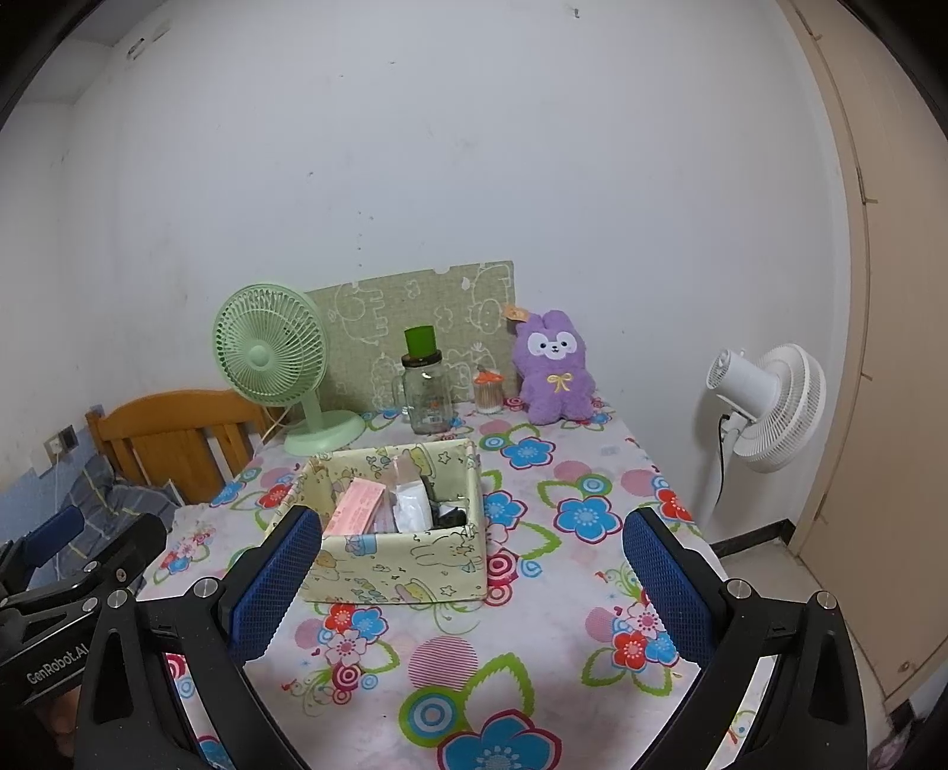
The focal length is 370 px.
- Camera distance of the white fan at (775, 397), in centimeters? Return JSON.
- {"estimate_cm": 54.9}
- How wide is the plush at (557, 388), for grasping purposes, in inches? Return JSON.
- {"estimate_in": 4.7}
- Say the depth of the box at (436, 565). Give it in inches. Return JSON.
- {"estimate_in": 11.2}
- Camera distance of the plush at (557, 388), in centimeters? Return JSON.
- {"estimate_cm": 61.2}
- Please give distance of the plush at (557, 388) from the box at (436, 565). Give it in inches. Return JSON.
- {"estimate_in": 16.0}
